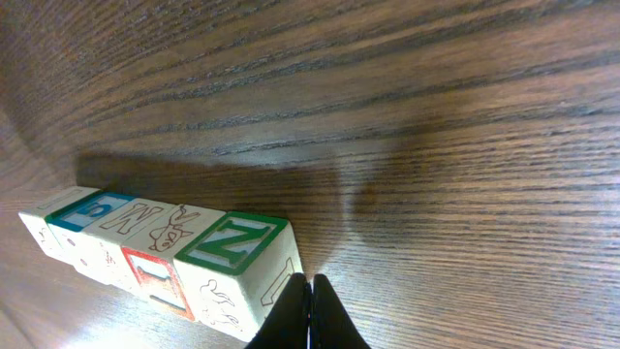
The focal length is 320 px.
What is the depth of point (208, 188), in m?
0.126
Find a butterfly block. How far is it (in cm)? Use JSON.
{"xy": [237, 263], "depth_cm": 9.5}
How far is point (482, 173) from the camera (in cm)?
7.3
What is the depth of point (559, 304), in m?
0.078
